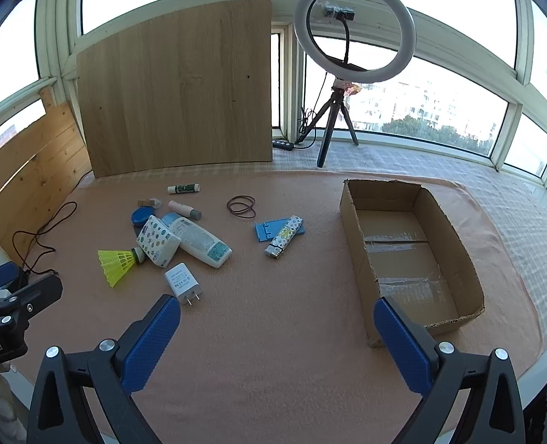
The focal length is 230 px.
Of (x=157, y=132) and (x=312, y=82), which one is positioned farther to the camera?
(x=312, y=82)

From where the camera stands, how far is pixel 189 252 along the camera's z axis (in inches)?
12.97

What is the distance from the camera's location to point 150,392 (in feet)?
0.617

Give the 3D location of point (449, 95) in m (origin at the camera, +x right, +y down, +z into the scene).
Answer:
(0.587, -0.435, 0.513)

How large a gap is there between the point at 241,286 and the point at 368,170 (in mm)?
408

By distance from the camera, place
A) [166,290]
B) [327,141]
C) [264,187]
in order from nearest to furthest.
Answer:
[166,290] → [264,187] → [327,141]

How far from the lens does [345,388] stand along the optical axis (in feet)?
0.651

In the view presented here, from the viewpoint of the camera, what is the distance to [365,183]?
36.9 centimetres

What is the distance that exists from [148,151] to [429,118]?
86.7 cm

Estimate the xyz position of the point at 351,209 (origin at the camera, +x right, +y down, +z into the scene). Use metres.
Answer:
(0.113, -0.019, 0.320)

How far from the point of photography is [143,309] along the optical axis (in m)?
0.271

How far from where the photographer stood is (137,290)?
0.293 metres

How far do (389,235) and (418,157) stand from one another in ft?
1.369

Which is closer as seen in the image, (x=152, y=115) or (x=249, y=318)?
(x=249, y=318)

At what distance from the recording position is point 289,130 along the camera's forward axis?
59.4 centimetres

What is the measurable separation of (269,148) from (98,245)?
43.3 cm

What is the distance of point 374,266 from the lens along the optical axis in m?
0.314

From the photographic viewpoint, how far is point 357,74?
390 millimetres

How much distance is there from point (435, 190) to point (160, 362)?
640 mm

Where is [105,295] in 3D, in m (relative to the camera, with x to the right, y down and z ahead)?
(-0.269, 0.114, 0.281)

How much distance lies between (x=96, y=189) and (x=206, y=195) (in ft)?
1.199

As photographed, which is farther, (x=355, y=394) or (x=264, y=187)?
(x=264, y=187)

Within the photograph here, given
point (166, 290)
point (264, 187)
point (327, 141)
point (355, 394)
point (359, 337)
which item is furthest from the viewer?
point (327, 141)
